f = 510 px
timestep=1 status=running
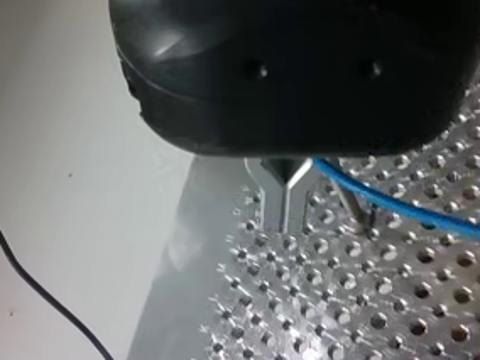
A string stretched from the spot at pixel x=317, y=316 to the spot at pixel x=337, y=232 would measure 2.1 in.
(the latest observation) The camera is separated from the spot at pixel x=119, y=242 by 50.6 in.
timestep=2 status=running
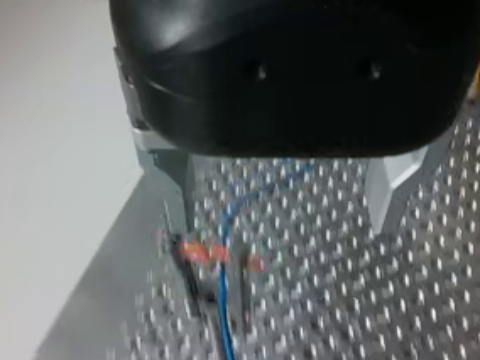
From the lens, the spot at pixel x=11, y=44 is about 23.7 in away.
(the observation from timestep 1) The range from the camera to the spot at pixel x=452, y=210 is 11.5 in.
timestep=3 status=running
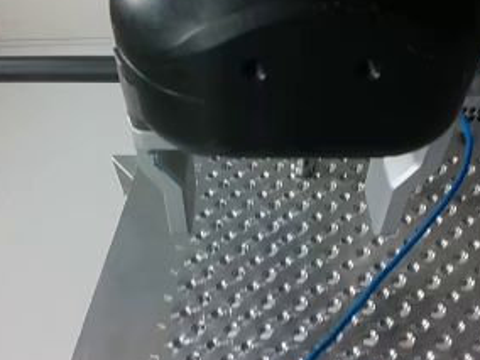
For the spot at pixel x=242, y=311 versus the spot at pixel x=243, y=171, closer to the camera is the spot at pixel x=242, y=311.
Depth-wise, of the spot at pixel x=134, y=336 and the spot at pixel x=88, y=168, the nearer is the spot at pixel x=134, y=336.
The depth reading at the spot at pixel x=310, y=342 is 11.6 in.
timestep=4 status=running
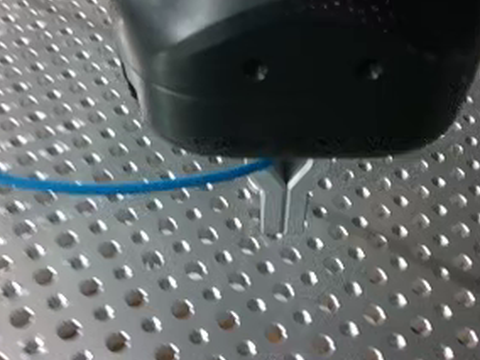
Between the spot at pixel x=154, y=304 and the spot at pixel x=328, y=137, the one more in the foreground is the spot at pixel x=328, y=137.
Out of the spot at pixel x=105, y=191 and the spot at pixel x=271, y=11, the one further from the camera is the spot at pixel x=105, y=191.
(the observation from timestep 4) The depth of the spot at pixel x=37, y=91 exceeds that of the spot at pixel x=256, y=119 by 8.2 in.
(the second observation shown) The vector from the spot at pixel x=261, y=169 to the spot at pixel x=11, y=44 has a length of 14.2 in.
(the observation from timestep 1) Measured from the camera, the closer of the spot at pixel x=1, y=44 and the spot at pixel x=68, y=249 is the spot at pixel x=68, y=249.
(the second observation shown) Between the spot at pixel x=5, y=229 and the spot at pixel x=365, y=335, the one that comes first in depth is the spot at pixel x=365, y=335.
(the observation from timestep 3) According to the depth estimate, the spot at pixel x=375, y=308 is 12.1 in from the camera.
